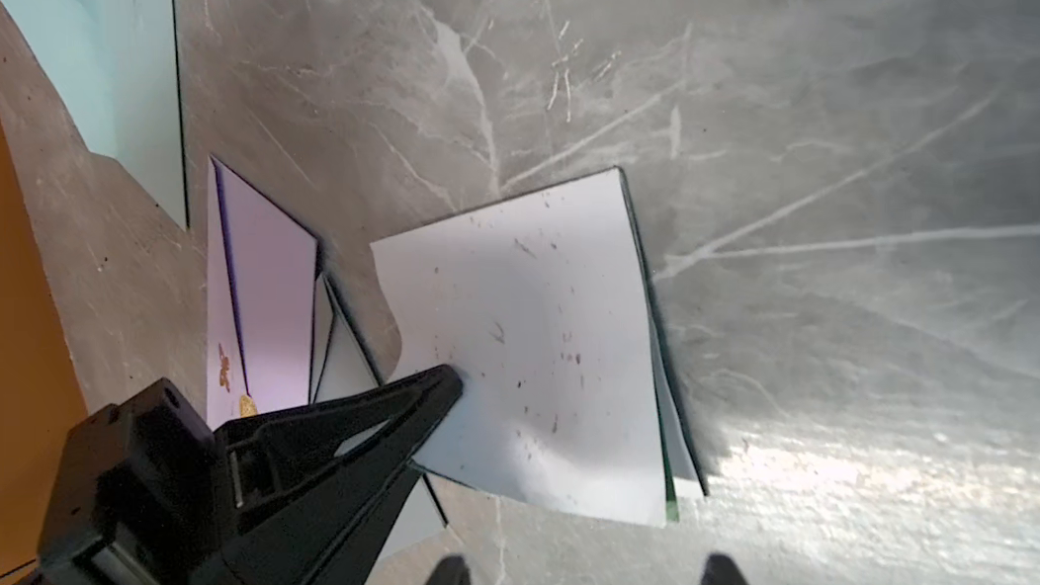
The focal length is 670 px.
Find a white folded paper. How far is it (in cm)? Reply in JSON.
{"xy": [537, 353], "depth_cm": 20.9}
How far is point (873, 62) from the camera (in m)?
0.128
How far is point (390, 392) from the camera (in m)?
0.234
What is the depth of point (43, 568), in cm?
16.2
